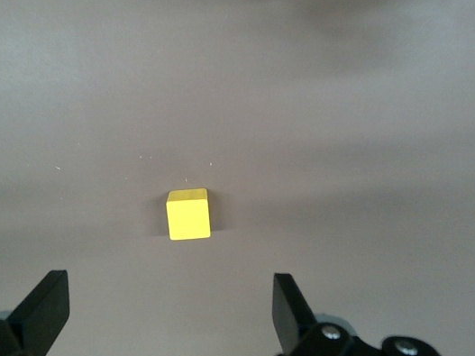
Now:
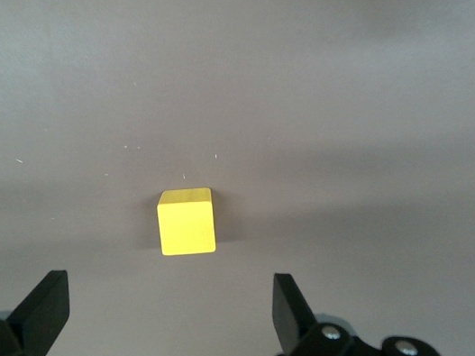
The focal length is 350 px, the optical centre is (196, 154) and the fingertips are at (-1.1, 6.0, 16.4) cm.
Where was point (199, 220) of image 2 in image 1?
[198, 213]
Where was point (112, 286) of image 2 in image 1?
[129, 265]
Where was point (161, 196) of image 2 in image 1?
[169, 194]
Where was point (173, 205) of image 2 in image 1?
[178, 202]
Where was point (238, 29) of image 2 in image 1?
[228, 67]
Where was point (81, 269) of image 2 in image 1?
[103, 252]
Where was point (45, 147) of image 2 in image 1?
[78, 157]
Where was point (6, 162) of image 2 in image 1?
[47, 169]
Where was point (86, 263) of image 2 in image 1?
[106, 248]
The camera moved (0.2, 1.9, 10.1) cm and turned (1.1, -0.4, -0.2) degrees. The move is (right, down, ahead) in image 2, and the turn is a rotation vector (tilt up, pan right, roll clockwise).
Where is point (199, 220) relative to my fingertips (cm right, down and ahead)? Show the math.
Match in image 1: (198, 213)
Lens distortion: small
Without the rotation = (198, 213) rotated by (-1.1, 0.4, 0.2) degrees = (200, 220)
Disparity in x = 200 - 199 = 1 px, too small to triangulate
Estimated depth ≈ 30.9 cm
Right of the camera = (x - centre x) * depth / focal length = (199 - 196) * 30.9 / 350 = 0.3 cm
Down from the camera = (y - centre y) * depth / focal length = (220 - 154) * 30.9 / 350 = 5.8 cm
Offset = (right, down, depth) - fingertips = (0.3, 5.8, 30.9) - (-1.1, 6.0, 16.4) = (1.4, -0.2, 14.5) cm
Would the fingertips close on that exact spot? no
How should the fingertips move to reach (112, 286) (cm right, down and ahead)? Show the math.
Match in image 1: (129, 265)
Lens distortion: small
Without the rotation = (129, 265) rotated by (-1.1, 0.4, 0.2) degrees = (131, 272)
Disparity in x = 131 - 112 = 19 px
Pixels from centre = 131 - 196 = -65 px
Depth = (focal length * move right - pixels from centre * move ahead) / disparity = (350 * 0.2 - (-65) * 10.1) / 19 = (70 - (-656.5)) / 19 = 726.5 / 19 = 38.2 cm
Right of the camera ≈ -9.3 cm
Down from the camera ≈ 14.5 cm
Offset = (right, down, depth) - fingertips = (-9.3, 14.5, 38.2) - (-1.1, 6.0, 16.4) = (-8.2, 8.5, 21.8) cm
Would the fingertips close on that exact spot? no
